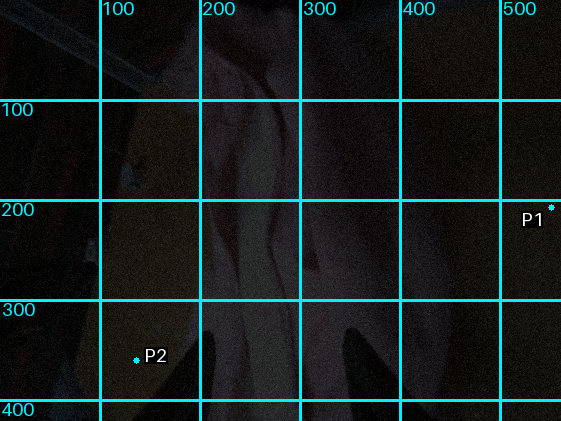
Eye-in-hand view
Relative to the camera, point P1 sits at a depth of 17 centimetres.
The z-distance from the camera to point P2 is 44 centimetres.
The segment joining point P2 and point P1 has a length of 59 centimetres.
